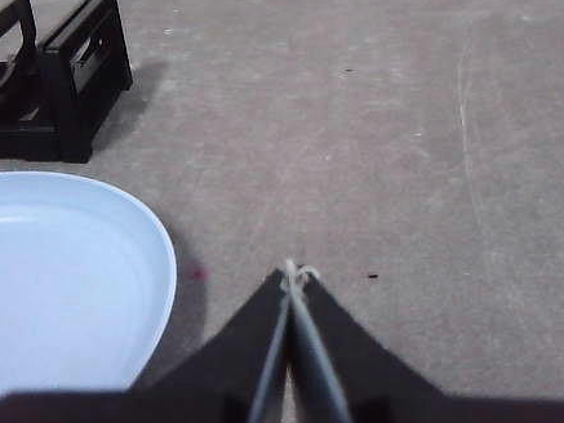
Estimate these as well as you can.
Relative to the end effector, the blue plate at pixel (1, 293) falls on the left.
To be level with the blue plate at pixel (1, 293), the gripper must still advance 5.0 inches.
